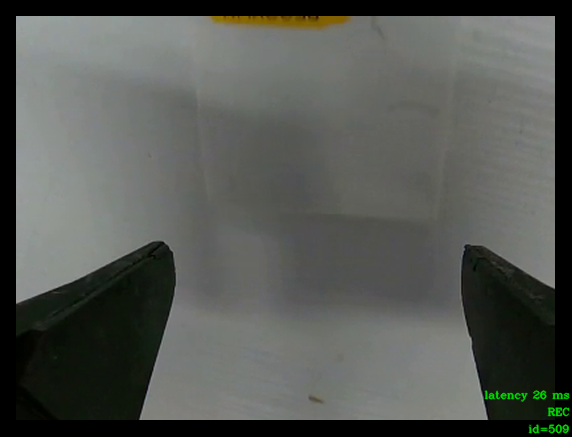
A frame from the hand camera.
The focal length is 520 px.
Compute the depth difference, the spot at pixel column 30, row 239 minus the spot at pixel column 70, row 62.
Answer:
0.045 metres
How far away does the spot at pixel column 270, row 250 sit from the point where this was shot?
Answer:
0.196 metres
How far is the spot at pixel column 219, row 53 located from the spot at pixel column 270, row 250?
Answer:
0.074 metres
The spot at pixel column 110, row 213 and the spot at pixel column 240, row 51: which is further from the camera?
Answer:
The spot at pixel column 110, row 213
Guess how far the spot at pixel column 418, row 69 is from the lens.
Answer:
0.148 metres
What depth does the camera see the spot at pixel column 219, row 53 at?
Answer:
0.159 metres
